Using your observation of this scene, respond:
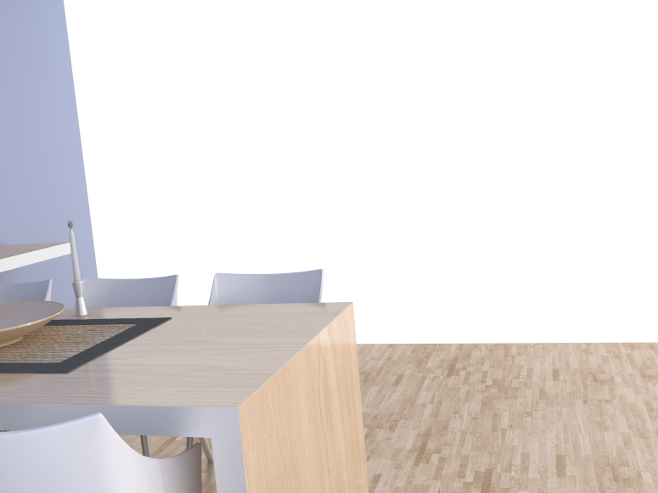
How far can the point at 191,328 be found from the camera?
2.31 metres

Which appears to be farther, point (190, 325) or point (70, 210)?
point (70, 210)

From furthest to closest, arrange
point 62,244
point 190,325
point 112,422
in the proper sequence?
point 62,244 → point 190,325 → point 112,422

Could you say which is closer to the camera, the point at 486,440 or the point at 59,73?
the point at 486,440

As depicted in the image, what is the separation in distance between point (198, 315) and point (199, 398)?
2.90 feet

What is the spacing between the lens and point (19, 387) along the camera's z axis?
183cm

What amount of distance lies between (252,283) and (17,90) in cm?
244

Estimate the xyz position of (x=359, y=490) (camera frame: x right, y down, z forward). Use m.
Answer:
(0.10, 0.80, 2.48)

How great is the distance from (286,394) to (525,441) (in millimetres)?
1549

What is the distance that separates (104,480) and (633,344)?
139 inches

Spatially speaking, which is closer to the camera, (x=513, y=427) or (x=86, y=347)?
(x=86, y=347)

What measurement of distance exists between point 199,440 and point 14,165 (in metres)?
2.27

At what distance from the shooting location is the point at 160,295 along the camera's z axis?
3.00 m

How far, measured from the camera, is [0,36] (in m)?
4.30

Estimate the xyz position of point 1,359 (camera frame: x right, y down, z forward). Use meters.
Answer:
(-0.93, 0.32, 2.12)

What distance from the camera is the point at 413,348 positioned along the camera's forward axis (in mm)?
4514

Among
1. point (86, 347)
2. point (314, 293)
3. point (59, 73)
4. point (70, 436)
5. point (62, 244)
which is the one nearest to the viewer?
point (70, 436)

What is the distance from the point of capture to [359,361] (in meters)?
4.34

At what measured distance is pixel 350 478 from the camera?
2374mm

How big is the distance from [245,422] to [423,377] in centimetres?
248

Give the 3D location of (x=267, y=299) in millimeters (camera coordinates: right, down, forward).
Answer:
(-235, 206, 2887)

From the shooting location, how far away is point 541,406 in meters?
3.42

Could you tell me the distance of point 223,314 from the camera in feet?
8.14
